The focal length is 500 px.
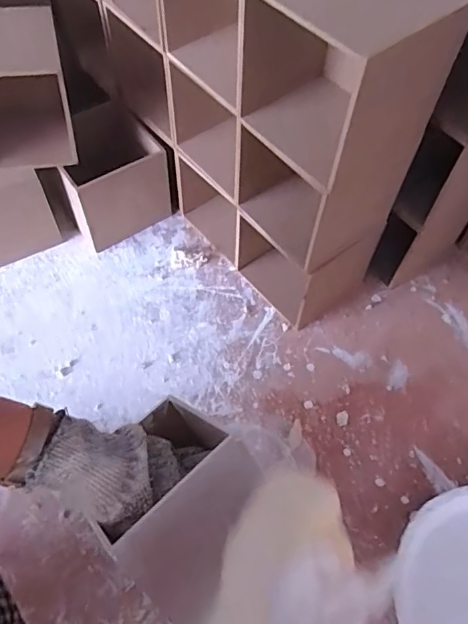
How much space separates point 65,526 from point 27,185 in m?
0.346

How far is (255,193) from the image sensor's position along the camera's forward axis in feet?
1.666

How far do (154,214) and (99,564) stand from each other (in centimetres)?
39.7

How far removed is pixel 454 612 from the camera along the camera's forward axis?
39.2cm

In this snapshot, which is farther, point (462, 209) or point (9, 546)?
point (462, 209)

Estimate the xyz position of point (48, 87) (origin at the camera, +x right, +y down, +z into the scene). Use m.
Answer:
(-0.198, -0.240, 0.529)

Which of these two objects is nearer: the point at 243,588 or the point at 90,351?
the point at 243,588

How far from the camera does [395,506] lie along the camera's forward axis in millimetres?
472

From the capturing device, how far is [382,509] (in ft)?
1.543

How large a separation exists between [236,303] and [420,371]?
21.9cm

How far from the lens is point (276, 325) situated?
1.874 feet

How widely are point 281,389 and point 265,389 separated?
17mm

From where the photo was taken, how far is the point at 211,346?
55.5 cm

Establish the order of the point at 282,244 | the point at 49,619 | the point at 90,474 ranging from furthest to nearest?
the point at 282,244, the point at 49,619, the point at 90,474

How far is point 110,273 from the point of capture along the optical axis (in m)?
0.603

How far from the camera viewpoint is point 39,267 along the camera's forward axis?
598mm

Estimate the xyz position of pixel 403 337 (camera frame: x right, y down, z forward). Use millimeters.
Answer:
(193, 29, 564)

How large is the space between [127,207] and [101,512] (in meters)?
0.366

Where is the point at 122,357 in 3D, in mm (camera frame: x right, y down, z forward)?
(-121, 50, 540)

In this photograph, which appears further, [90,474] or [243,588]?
[90,474]

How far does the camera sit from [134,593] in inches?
16.93

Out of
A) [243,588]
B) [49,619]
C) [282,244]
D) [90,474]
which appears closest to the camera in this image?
[243,588]

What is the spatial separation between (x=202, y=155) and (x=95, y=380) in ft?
0.928
